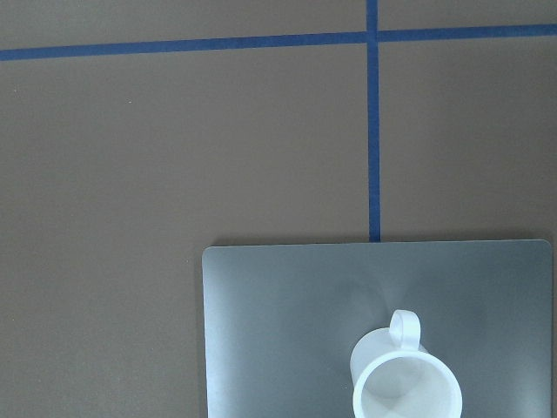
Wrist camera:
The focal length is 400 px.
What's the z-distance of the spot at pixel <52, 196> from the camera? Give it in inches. about 15.1 inches
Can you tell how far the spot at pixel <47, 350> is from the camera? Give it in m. about 0.391 metres
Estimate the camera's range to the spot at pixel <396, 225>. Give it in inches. about 14.4 inches
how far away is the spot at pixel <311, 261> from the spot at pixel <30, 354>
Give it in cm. about 28.9 centimetres
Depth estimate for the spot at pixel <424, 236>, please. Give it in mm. about 365 millimetres
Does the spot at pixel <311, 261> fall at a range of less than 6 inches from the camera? no
